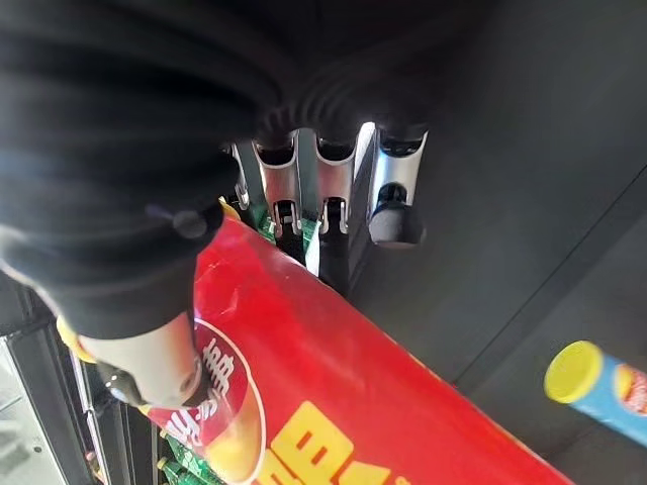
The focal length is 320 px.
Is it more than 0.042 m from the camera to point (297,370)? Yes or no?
Yes.
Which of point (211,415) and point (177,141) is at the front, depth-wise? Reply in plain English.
In this photo, of point (211,415) and point (177,141), the one closer to the camera is point (177,141).
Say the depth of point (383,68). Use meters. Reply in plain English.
Point (383,68) appears at a camera distance of 0.062 m.
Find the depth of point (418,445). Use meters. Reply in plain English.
Measured from the camera, point (418,445) is 0.092 m away.
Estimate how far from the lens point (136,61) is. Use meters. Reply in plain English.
Looking through the camera, point (136,61) is about 0.040 m away.
